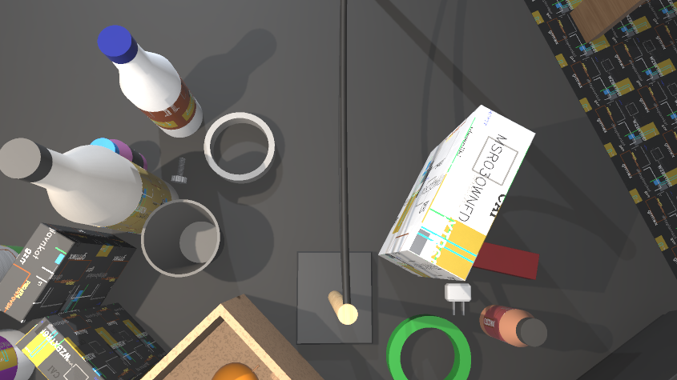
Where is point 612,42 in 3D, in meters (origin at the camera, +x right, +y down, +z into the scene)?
(0.950, -0.514, 1.733)

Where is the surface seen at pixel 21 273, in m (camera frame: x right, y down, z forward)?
(-0.298, 0.078, 0.471)

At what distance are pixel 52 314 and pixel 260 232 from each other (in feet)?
0.82

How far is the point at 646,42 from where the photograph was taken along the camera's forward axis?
5.709ft

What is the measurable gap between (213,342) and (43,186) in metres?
0.32

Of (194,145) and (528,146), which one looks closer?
(528,146)

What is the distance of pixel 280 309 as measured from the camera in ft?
2.13

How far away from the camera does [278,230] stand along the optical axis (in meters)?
0.66

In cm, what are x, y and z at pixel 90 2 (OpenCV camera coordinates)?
(-34.4, -26.0, 69.7)

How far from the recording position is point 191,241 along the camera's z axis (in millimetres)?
652

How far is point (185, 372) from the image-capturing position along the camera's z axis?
0.63m

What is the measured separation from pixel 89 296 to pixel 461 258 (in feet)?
1.40

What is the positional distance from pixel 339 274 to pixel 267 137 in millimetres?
201

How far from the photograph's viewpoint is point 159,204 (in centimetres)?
57.6

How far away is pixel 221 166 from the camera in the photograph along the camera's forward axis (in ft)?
2.21

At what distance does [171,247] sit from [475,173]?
1.241 ft

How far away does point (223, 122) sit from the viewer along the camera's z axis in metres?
0.66

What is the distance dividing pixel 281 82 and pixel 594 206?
467mm

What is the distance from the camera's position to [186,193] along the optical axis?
0.67 metres

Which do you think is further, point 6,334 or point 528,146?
point 6,334

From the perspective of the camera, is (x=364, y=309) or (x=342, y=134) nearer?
(x=342, y=134)
